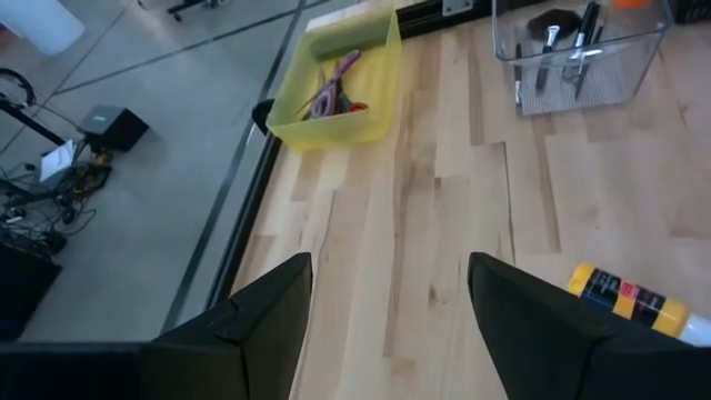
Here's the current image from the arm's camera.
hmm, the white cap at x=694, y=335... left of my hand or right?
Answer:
right
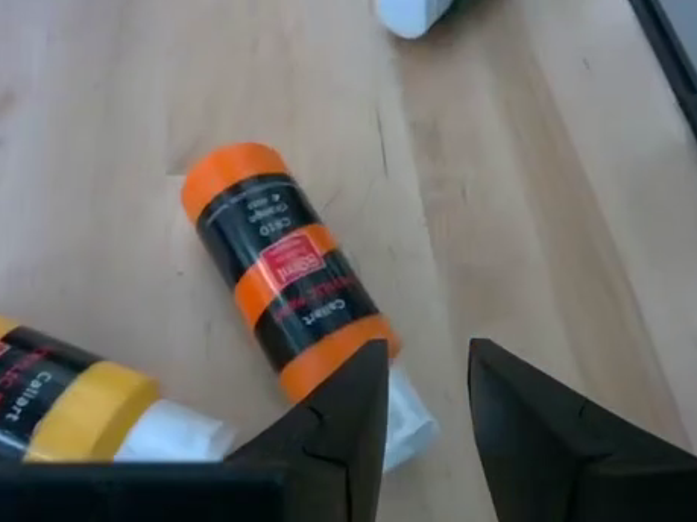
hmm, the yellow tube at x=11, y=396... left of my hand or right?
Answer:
left
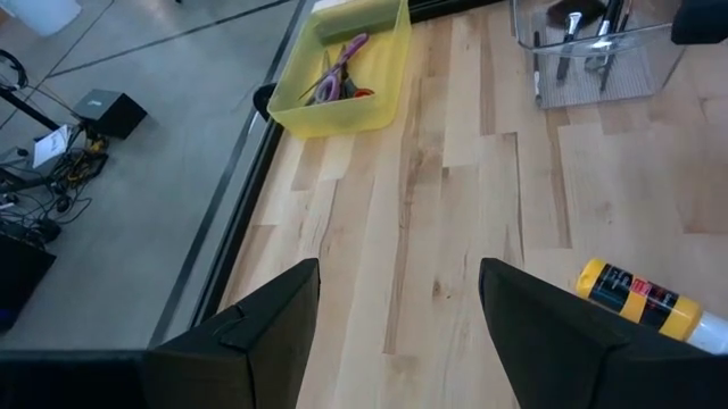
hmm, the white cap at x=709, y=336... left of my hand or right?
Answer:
right
